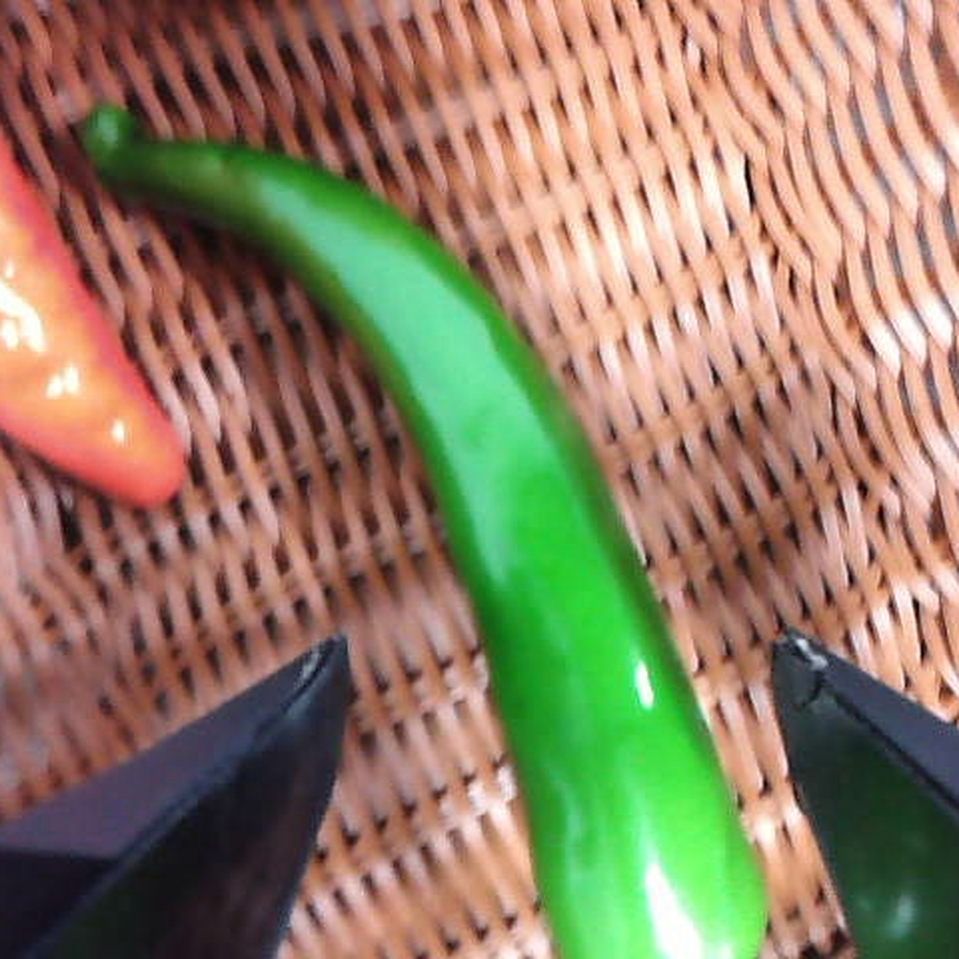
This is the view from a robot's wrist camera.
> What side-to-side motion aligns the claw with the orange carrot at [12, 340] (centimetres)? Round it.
8 cm to the left, approximately.
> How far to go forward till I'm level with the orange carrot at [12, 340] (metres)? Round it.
0.01 m ahead.
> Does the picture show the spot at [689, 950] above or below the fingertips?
In the picture, the spot at [689, 950] is below the fingertips.
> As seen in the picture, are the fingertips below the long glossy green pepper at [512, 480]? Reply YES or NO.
YES.
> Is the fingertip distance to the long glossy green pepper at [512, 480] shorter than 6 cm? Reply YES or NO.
YES
